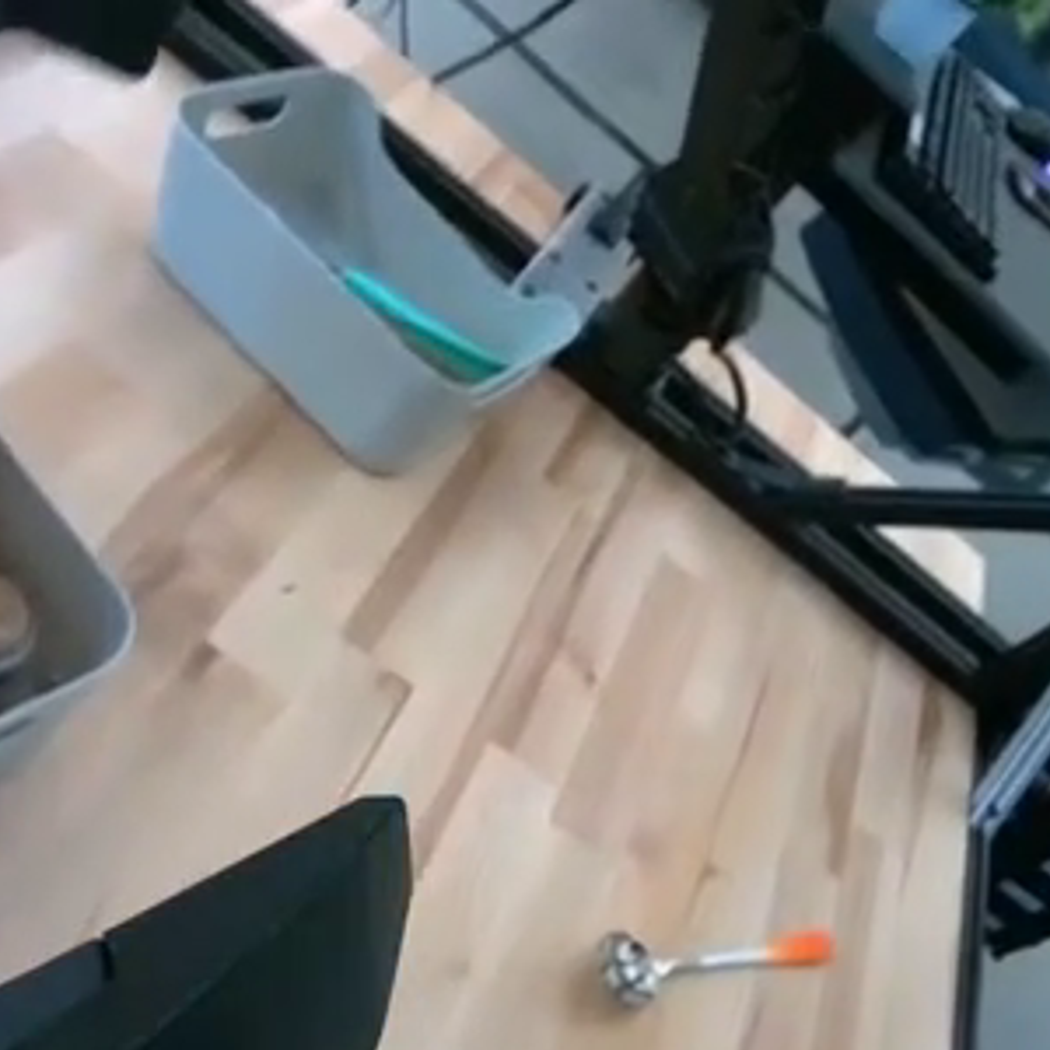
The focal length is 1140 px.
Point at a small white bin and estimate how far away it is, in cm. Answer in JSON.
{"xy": [267, 232], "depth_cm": 52.1}
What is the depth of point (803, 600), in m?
0.77
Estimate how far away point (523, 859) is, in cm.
52.6
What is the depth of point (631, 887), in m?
0.56
